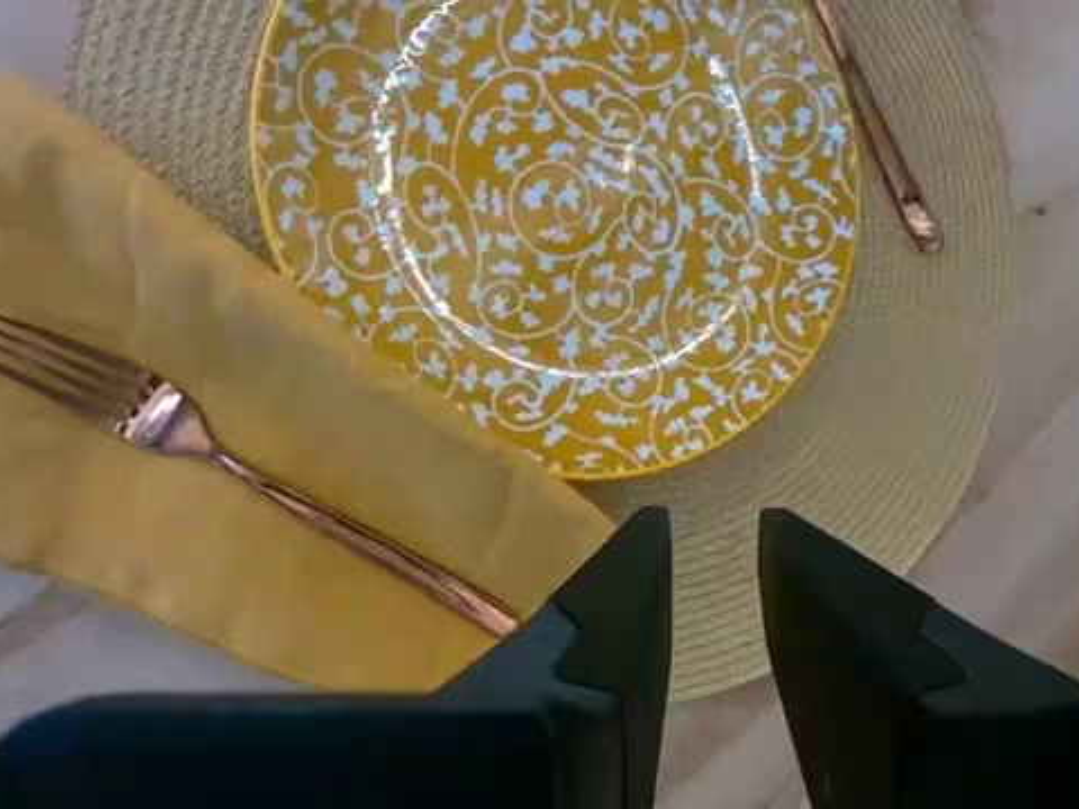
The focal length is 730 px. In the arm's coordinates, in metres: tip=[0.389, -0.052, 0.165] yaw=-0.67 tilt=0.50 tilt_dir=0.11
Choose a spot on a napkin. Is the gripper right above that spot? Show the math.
Napkin: pixel (55, 450)
Going straight down, the gripper lands at: (522, 467)
Error right in the image ≈ -0.135 m
Error up in the image ≈ 0.006 m
Image right, in the arm's axes = (cos(yaw), sin(yaw)) = (cos(-0.67), sin(-0.67)) = (0.784, -0.621)
Image up, in the arm's axes = (-sin(yaw), cos(yaw)) = (0.621, 0.784)
Move = error right · image right + error up · image up = -0.135 · (0.784, -0.621) + 0.006 · (0.621, 0.784) = (-0.102, 0.089) m
Goal = tip + move = (0.389, -0.052) + (-0.102, 0.089) = (0.287, 0.037) m
Distance to move = √((-0.102)² + 0.089²) = 0.135 m
Lined up (within 0.02 m)? 0.135 ≥ 0.02, so no
